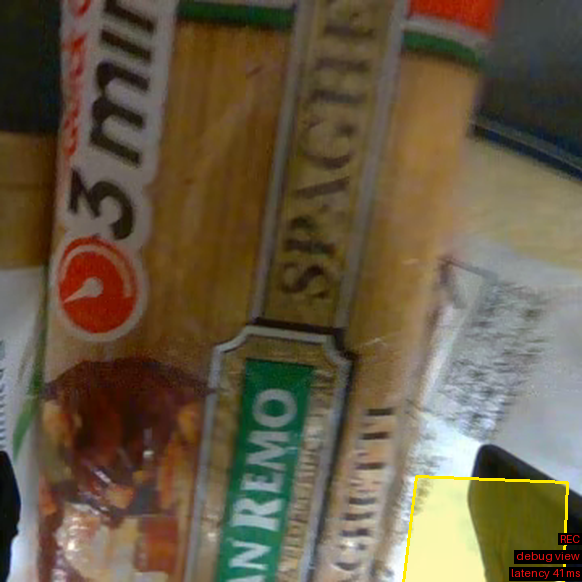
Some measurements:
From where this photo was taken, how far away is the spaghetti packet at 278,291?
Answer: 3.5 inches.
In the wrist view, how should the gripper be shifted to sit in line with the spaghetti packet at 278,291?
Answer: Translate 0.2 inches right and 1.3 inches up.
